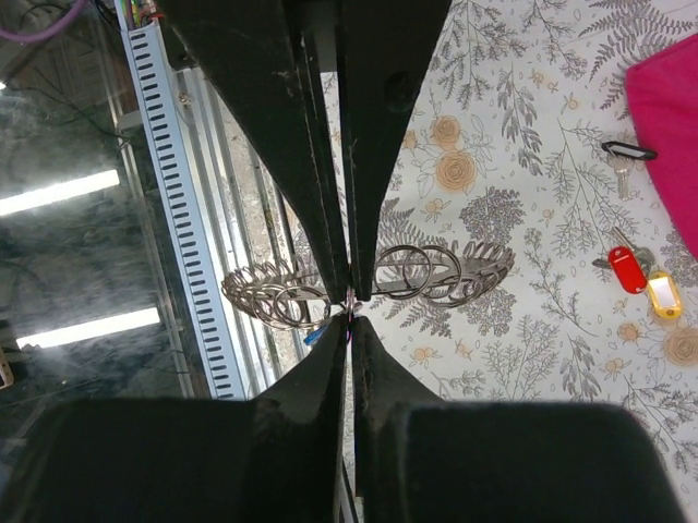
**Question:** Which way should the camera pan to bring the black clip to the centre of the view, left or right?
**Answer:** Right.

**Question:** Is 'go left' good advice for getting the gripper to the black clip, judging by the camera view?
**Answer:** No.

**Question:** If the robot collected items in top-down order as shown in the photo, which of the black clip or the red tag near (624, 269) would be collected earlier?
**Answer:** The black clip.

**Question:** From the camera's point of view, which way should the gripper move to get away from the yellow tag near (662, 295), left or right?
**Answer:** Left.

